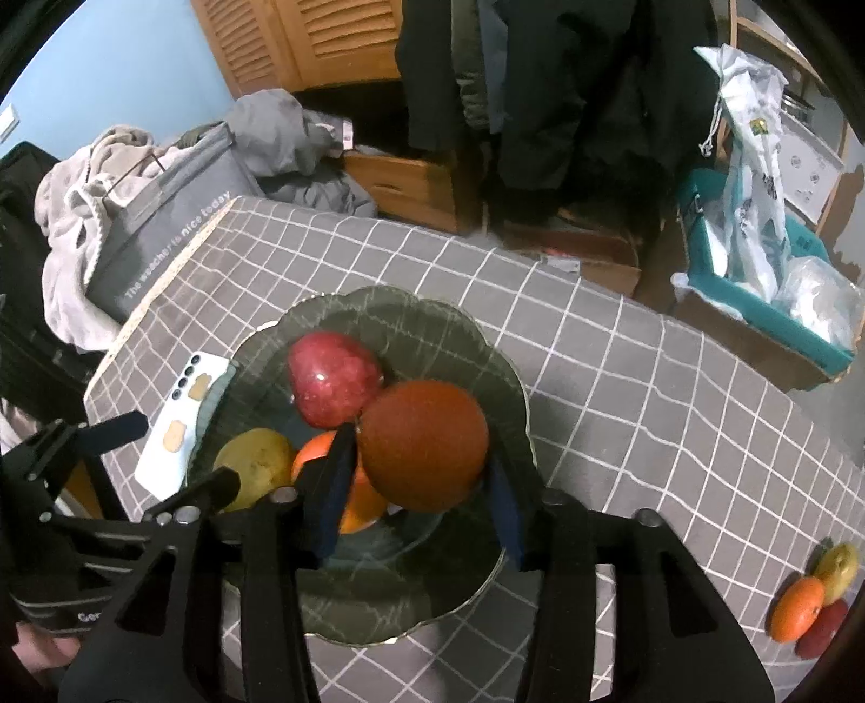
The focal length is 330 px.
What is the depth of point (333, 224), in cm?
33.2
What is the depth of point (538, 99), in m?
0.299
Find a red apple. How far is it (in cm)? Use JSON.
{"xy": [333, 380], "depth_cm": 20.1}
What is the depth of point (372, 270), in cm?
30.4
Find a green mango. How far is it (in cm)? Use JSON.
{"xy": [254, 465], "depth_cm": 18.6}
